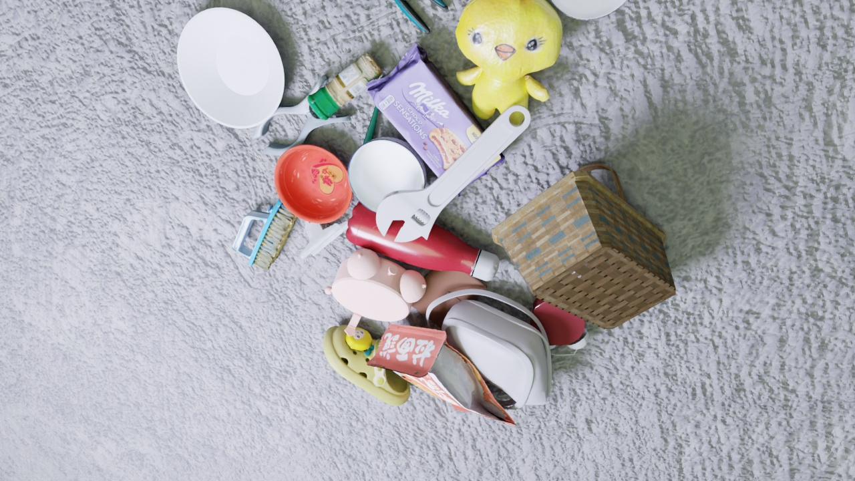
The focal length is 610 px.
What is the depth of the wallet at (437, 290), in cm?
101.4
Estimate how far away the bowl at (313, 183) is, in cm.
96.4
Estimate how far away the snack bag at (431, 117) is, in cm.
86.4
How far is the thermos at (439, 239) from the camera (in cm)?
94.9
